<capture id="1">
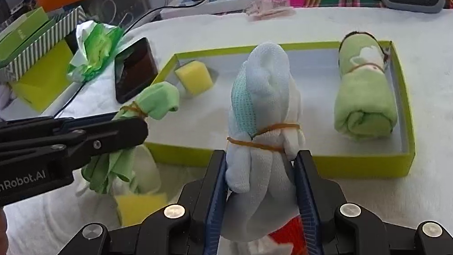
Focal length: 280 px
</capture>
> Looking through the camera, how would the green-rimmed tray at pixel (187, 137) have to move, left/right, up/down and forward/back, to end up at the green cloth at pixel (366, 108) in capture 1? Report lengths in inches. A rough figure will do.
6 inches to the right; 1 inch up; 3 inches back
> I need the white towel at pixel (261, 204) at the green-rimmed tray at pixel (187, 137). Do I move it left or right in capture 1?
left
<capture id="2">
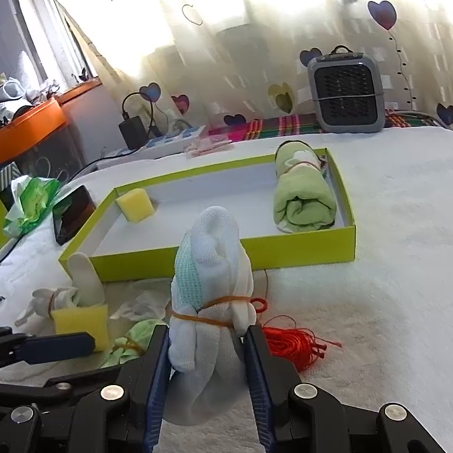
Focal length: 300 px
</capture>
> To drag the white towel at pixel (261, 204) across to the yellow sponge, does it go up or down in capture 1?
up
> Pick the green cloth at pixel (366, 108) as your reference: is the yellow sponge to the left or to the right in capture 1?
left
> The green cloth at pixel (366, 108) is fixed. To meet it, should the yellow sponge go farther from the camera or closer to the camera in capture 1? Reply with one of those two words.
closer
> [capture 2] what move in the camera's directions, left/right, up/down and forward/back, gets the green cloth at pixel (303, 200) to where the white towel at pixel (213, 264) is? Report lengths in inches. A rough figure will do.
3 inches to the left; 2 inches down; 5 inches back
